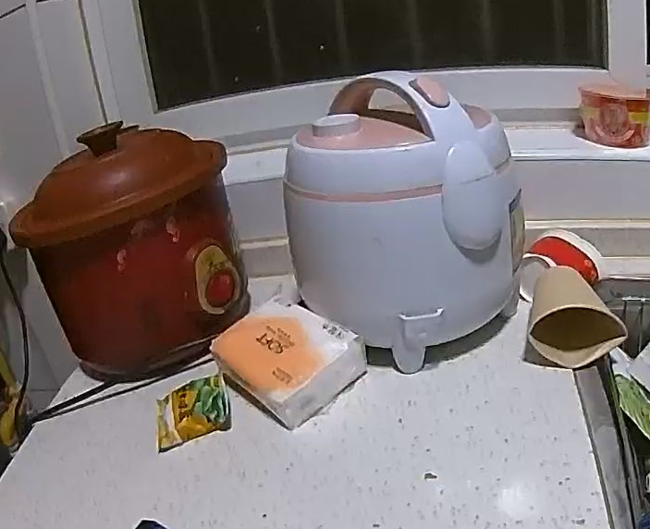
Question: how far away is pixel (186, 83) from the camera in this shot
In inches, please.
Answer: 29.9 inches

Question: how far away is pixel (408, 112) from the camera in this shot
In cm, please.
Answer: 49.6 centimetres

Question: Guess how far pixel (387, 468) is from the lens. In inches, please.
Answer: 15.2 inches

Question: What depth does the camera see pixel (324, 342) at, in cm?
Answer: 46.6 centimetres

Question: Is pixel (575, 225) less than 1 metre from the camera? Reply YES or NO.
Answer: YES

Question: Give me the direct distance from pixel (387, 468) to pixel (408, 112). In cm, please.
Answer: 30.5 centimetres

